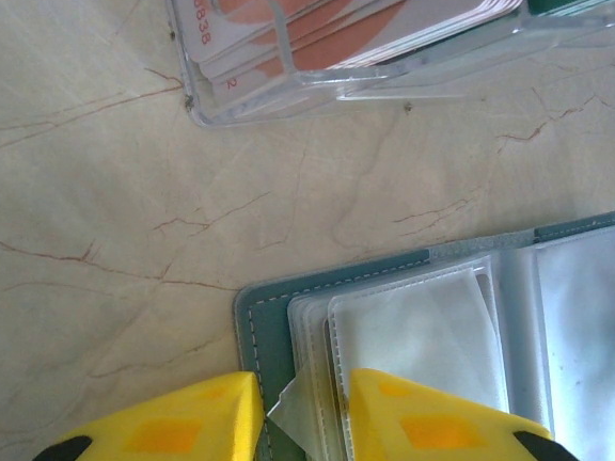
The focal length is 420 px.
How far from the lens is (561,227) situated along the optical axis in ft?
0.483

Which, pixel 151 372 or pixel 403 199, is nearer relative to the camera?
pixel 151 372

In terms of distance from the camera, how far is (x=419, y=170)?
0.121 m

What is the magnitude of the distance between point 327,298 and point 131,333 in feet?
0.138

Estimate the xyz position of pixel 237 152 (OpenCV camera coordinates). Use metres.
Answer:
(-0.015, -0.017, 0.092)

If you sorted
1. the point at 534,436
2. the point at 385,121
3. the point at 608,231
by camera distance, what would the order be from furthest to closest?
1. the point at 608,231
2. the point at 385,121
3. the point at 534,436

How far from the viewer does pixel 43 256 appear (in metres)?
0.072

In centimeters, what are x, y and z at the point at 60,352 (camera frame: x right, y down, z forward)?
(-4.5, 2.2, 7.4)

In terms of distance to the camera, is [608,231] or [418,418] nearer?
[418,418]

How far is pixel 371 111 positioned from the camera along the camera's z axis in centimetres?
11.1

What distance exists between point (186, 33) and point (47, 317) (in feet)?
0.198

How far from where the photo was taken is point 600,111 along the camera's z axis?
17.6cm

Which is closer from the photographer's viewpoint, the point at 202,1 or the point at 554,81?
the point at 202,1

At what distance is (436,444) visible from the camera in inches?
2.71

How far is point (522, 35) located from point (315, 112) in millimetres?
49

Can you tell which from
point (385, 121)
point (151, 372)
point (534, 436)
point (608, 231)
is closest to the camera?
point (534, 436)

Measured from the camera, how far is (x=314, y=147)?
0.102 metres

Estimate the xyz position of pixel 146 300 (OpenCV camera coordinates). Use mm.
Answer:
(-32, 14, 82)

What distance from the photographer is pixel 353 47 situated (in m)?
0.065

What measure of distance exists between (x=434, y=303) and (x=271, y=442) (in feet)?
0.170

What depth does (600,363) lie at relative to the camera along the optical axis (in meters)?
0.146

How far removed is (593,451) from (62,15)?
19.6 centimetres
